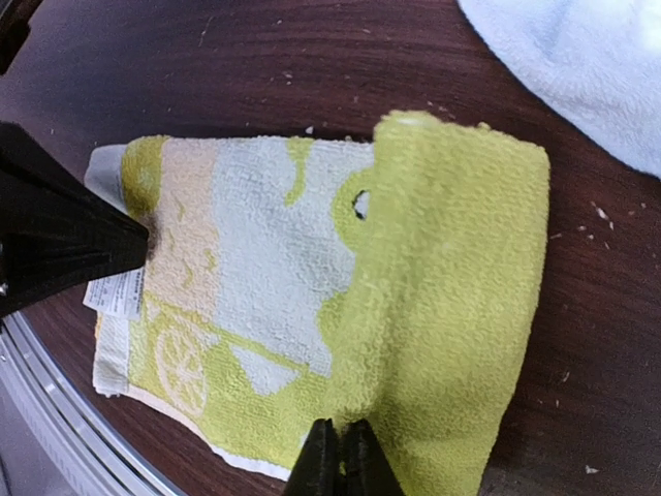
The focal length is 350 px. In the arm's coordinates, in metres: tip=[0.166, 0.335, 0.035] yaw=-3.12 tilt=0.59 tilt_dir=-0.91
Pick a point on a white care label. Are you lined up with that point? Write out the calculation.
White care label: pixel (116, 295)
Going straight down, the gripper lands at: (341, 433)
Gap right in the image ≈ -0.109 m
Gap up in the image ≈ 0.036 m
Image right, in the arm's axes = (cos(yaw), sin(yaw)) = (cos(-3.12), sin(-3.12)) = (-1.000, -0.022)
Image up, in the arm's axes = (-sin(yaw), cos(yaw)) = (0.022, -1.000)
Move = gap right * image right + gap up * image up = -0.109 * (-1.000, -0.022) + 0.036 * (0.022, -1.000) = (0.110, -0.034) m
Goal = tip + move = (0.166, 0.335) + (0.110, -0.034) = (0.276, 0.301) m
Distance to move = sqrt(0.110^2 + (-0.034)^2) = 0.115 m
Lined up (within 0.02 m)? 0.115 >= 0.02, so no
